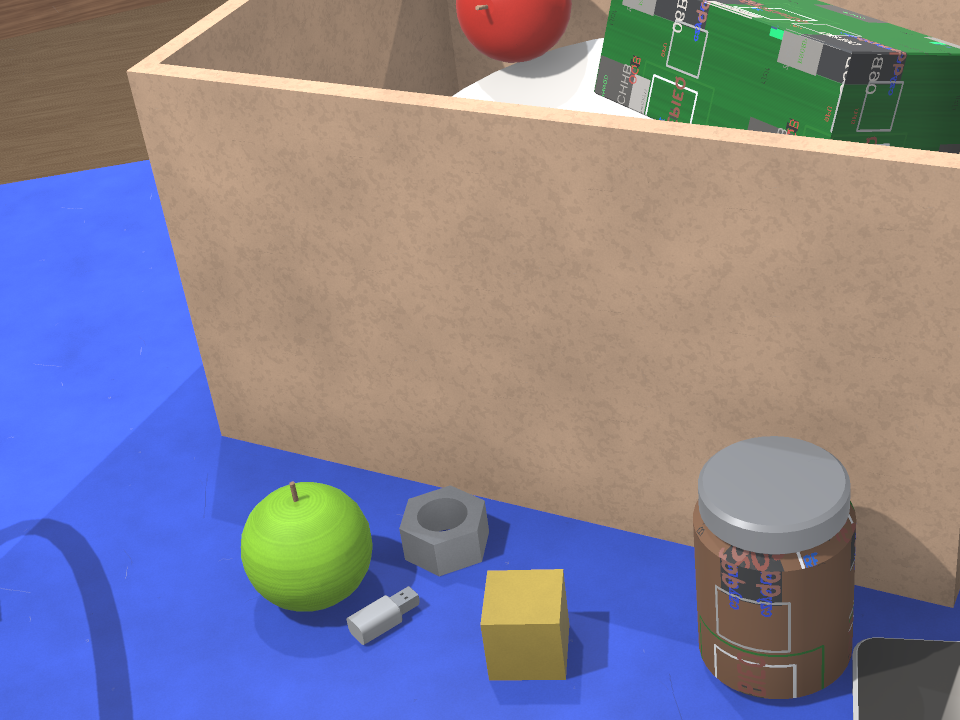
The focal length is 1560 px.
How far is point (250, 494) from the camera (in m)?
0.82
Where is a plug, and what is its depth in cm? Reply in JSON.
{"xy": [381, 615], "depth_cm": 71.8}
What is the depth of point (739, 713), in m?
0.66
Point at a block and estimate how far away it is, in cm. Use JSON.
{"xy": [525, 625], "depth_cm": 67.0}
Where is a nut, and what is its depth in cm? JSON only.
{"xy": [439, 543], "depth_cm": 74.0}
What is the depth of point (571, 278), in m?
0.69
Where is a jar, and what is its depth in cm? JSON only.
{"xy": [775, 567], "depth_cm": 61.5}
